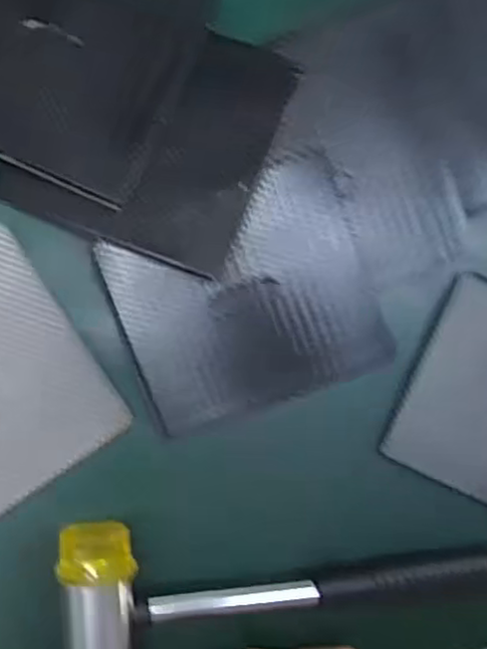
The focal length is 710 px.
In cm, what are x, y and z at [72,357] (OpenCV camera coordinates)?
(-7.8, 1.6, 31.4)

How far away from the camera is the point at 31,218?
320 mm

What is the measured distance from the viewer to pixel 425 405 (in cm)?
36.4

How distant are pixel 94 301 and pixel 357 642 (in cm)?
21.3

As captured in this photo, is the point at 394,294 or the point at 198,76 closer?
the point at 198,76

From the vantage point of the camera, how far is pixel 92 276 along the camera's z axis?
324 millimetres

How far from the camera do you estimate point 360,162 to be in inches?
13.11

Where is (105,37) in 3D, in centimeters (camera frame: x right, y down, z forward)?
(-6.1, -12.3, 31.8)

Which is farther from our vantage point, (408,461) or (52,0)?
(408,461)

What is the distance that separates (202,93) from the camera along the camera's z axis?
317mm

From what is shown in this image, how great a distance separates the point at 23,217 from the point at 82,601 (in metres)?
0.175

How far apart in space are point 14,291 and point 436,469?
0.729ft

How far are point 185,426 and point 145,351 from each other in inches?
1.58

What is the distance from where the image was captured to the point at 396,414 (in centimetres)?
36.0

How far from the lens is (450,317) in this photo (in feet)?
1.207

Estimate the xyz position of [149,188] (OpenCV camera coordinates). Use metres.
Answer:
(-0.042, -0.059, 0.319)

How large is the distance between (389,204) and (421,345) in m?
0.073

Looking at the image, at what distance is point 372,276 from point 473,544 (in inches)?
5.48

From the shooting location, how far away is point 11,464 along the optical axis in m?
0.306

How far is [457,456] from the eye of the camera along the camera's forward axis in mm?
372
